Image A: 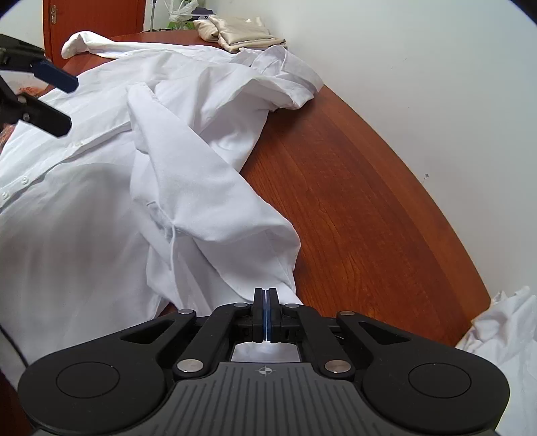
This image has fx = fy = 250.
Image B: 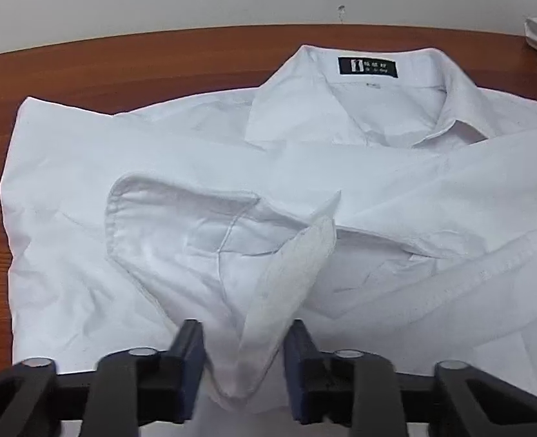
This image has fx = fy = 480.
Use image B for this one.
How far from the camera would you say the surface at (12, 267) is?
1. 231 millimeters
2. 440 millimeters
1
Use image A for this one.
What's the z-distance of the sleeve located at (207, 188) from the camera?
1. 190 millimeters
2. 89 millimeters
1
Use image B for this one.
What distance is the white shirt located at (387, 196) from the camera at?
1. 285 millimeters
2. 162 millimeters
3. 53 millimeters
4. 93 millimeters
1
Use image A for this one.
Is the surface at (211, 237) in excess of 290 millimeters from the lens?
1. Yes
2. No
2
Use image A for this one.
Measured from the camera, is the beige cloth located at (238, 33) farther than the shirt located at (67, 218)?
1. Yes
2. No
1
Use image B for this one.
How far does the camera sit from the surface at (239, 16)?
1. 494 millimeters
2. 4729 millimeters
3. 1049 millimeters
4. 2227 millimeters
1
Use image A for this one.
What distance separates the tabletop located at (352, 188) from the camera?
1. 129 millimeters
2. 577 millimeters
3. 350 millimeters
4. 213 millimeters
3
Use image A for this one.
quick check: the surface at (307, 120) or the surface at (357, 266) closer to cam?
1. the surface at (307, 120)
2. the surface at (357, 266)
2
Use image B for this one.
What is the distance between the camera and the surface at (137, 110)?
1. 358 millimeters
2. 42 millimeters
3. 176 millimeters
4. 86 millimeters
1
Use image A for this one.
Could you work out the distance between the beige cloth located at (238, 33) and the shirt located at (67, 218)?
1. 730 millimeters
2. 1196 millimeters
1
